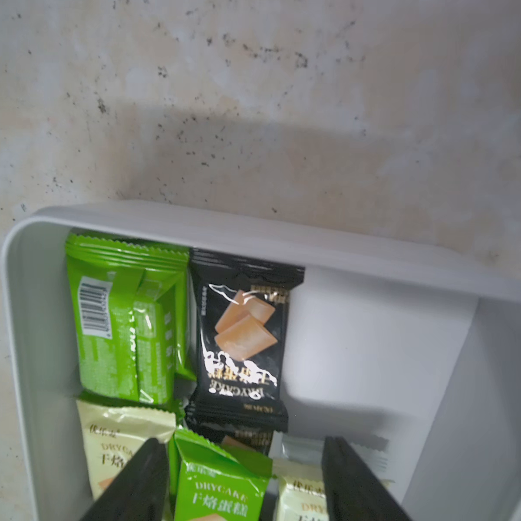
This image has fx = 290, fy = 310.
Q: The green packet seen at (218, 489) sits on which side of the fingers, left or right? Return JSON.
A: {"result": "left"}
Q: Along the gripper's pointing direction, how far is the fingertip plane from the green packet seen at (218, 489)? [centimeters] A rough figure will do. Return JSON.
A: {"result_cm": 2}
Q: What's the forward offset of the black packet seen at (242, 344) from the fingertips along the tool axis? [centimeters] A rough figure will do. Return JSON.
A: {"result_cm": 5}
